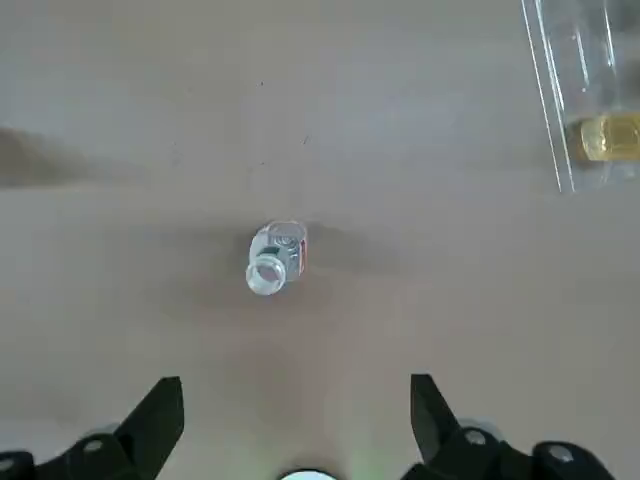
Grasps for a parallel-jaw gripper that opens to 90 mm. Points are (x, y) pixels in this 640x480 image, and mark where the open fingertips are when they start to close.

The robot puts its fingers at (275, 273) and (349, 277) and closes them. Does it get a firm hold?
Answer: No

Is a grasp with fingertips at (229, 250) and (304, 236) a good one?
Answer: No

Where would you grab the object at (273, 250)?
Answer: [[233, 269], [308, 260]]

